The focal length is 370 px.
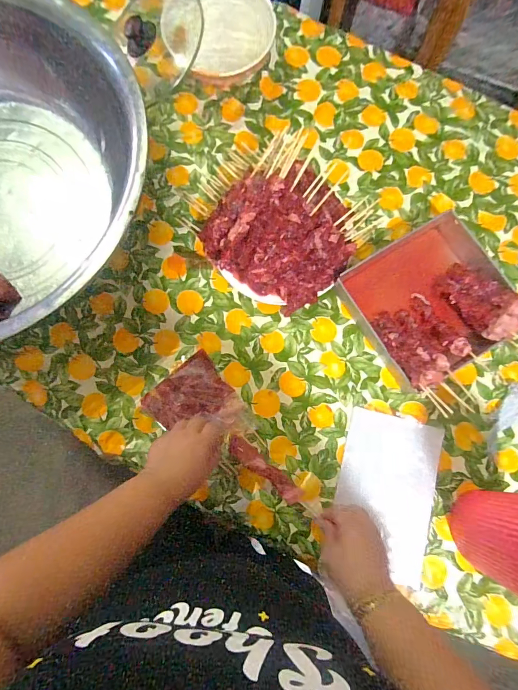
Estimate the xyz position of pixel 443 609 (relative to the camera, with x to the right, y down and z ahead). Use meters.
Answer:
(0.289, 0.420, 0.558)

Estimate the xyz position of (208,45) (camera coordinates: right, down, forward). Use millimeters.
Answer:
(-93, -516, 703)

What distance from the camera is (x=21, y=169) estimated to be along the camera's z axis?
2.290 ft

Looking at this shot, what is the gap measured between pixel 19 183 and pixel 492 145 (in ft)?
2.918

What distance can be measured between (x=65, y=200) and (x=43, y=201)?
0.041 m

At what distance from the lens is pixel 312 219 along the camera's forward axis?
598 mm

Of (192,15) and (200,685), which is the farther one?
(192,15)

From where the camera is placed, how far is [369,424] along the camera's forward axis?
63.1 cm

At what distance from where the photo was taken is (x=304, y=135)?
760 mm

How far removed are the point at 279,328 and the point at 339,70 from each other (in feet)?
1.726

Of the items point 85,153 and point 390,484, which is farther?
point 85,153

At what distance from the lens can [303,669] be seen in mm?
195

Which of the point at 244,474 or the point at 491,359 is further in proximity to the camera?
the point at 491,359

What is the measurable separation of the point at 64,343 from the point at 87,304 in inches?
3.12

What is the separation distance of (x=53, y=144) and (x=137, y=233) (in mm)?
237

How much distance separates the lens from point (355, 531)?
18.02 inches

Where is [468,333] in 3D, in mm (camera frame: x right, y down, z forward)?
(345, -12, 645)

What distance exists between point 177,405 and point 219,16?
0.673 metres

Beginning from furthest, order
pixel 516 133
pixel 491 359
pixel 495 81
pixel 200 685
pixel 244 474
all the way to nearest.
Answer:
pixel 495 81 > pixel 516 133 > pixel 491 359 > pixel 244 474 > pixel 200 685

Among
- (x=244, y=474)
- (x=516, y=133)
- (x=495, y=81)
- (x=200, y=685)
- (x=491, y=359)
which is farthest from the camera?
(x=495, y=81)

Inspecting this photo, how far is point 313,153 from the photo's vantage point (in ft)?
2.471

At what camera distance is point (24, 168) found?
700 mm

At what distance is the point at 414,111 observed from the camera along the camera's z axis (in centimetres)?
78.3
